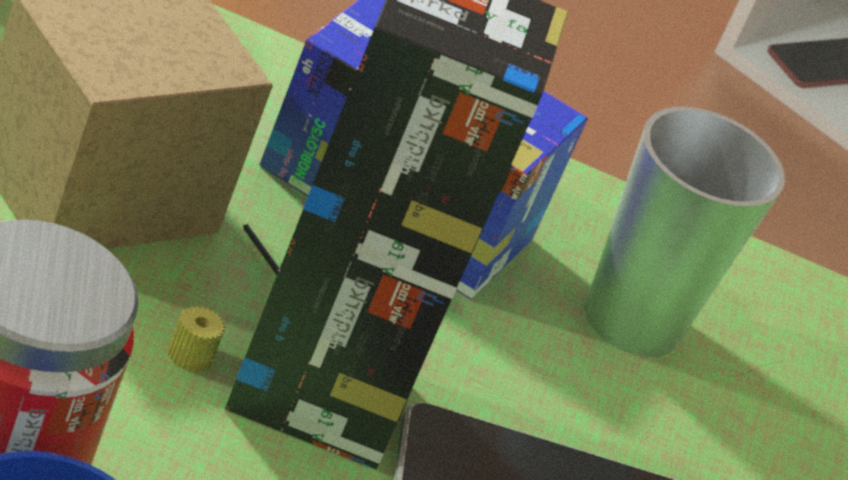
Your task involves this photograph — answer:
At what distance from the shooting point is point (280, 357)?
1284 millimetres

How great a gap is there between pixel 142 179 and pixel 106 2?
83 millimetres

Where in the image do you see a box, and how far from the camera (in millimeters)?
[394,217], 1230 millimeters

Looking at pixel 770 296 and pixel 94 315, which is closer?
pixel 94 315

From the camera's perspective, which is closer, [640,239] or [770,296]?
[640,239]

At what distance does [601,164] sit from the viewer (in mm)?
3163

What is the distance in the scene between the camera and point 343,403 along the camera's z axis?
50.86 inches

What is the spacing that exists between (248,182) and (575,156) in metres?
1.74

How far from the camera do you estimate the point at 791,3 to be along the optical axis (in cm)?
345.5

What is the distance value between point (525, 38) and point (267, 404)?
21.1 cm

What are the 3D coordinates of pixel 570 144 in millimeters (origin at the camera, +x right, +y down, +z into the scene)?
(70, -46, 1426)

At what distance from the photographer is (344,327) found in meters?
1.27

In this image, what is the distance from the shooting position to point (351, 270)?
125.0 centimetres

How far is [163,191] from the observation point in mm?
1357

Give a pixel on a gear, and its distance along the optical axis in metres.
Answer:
(196, 339), 1.309 metres

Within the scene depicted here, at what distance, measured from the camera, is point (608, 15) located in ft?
11.13

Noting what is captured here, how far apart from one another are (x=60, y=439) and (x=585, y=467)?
0.30 metres

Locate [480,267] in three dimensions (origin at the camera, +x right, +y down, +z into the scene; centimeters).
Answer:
(2.7, 1.3, 141.2)

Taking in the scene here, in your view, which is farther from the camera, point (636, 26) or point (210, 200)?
point (636, 26)
